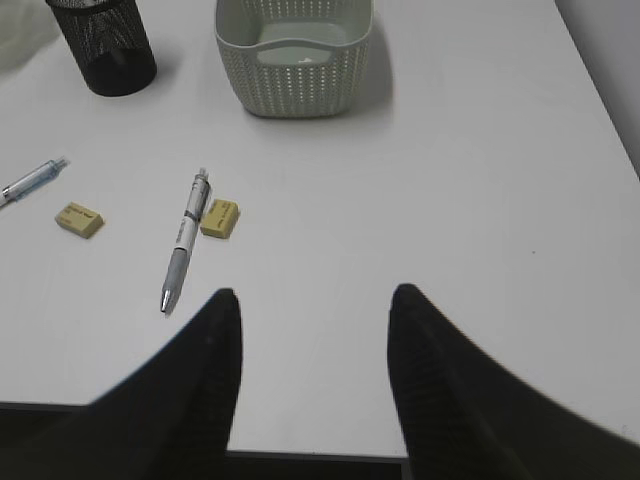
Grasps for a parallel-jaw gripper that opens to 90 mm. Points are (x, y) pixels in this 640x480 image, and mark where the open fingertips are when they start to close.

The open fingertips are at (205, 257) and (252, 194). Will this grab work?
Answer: Yes

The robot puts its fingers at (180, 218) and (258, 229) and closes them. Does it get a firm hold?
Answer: No

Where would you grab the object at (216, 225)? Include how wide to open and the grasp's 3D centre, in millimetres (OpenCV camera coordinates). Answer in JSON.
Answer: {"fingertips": [[206, 248], [237, 196]], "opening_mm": 59, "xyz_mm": [-84, 0, 414]}

